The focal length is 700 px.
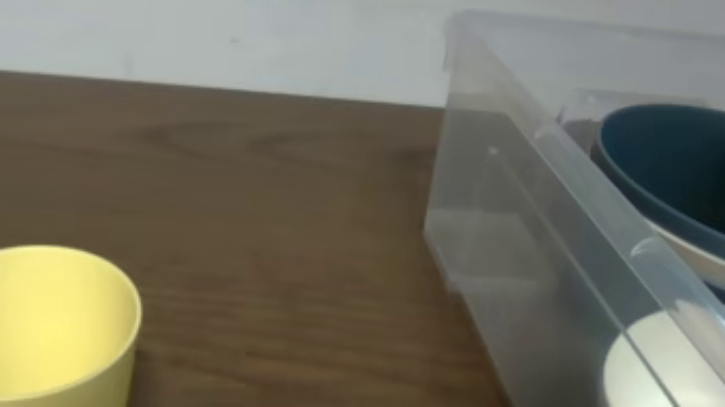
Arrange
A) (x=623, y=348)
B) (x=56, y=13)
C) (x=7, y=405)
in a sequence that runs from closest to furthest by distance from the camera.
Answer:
(x=7, y=405)
(x=623, y=348)
(x=56, y=13)

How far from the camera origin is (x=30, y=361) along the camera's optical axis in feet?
0.85

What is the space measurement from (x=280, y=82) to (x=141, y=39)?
0.12 meters

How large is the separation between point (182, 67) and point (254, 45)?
0.212 feet

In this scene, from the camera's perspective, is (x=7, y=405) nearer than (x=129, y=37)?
Yes

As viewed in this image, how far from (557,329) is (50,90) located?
1.442 ft

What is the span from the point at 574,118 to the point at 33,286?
1.119 feet

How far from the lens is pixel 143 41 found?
57.1 centimetres

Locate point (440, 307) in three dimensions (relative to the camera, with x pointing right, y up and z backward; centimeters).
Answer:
(4.2, -6.0, -40.4)

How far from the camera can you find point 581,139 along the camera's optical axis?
1.536ft

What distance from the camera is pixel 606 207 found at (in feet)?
0.83

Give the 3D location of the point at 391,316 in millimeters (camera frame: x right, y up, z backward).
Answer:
(14, -63, -389)

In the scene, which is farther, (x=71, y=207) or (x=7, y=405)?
(x=71, y=207)

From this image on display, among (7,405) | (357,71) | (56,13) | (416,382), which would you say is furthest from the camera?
(357,71)

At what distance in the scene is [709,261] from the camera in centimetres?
32.9

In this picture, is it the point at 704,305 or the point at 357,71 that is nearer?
the point at 704,305

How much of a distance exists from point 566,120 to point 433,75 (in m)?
0.20

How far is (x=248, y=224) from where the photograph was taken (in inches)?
17.20

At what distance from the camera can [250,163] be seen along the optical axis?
50.4cm

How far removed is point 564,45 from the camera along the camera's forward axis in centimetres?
43.2

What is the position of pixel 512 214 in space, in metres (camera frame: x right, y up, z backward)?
(0.067, -0.006, -0.333)

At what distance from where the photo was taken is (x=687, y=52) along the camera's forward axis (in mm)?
453

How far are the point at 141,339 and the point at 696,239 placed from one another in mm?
261
